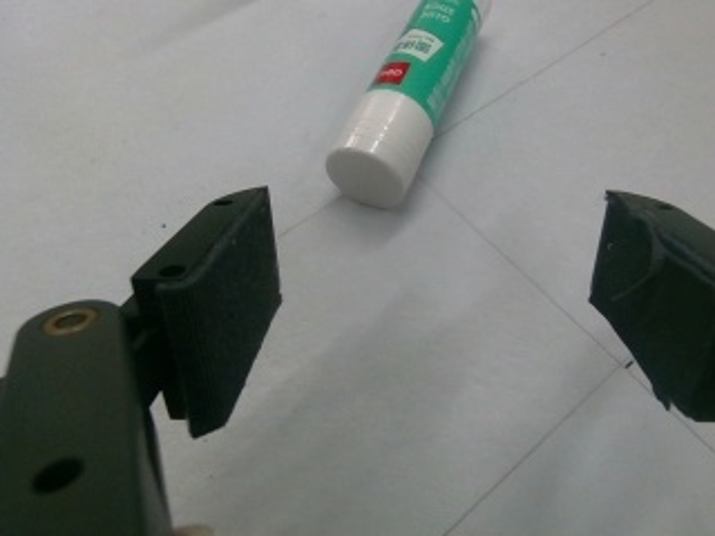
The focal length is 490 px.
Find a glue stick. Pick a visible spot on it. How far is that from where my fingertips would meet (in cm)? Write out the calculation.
Where the fingertips would meet: at (426, 247), depth ≈ 10.8 cm
Glue stick: at (374, 161), depth ≈ 13.6 cm
Ahead = object depth − fingertip depth = 13.6 − 10.8 = 2.8 cm
Right of the fingertips ≈ -1.3 cm
Down from the fingertips ≈ -2.5 cm
Distance = √(ahead² + right² + down²) = √(2.8² + (-1.3)² + (-2.5)²) = 4.0 cm
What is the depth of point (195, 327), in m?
0.08
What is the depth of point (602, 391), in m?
0.12
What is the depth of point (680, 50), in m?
0.19
